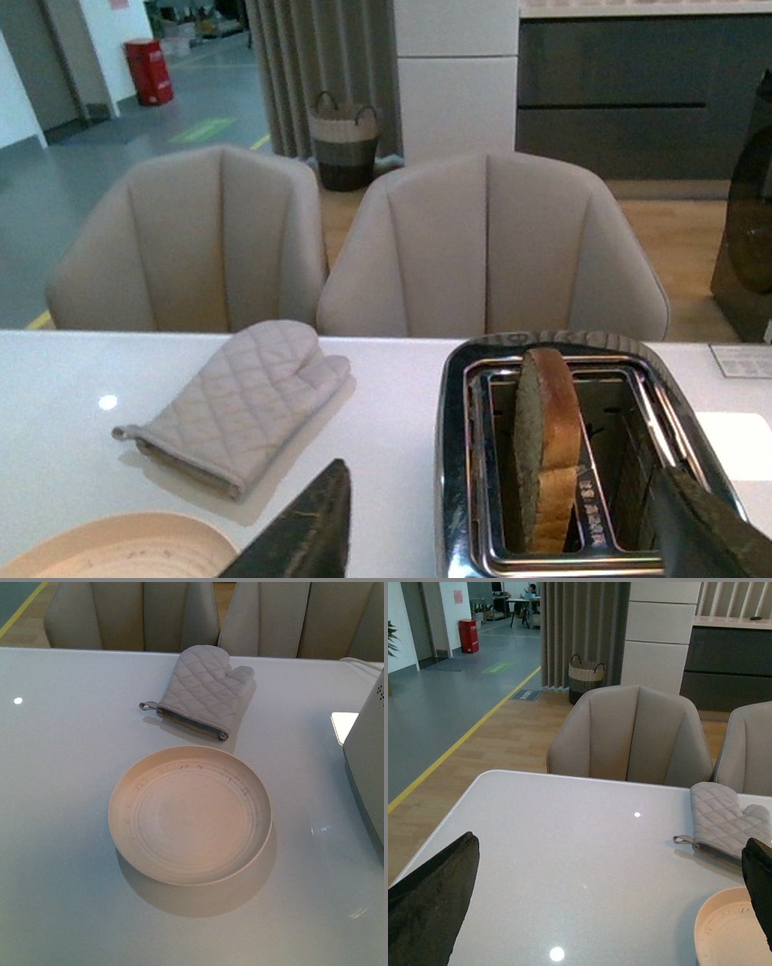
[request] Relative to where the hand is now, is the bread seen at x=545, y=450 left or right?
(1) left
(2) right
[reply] 2
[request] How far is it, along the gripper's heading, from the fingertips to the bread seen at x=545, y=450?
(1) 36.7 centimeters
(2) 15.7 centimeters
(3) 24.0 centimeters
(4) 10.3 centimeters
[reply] 2
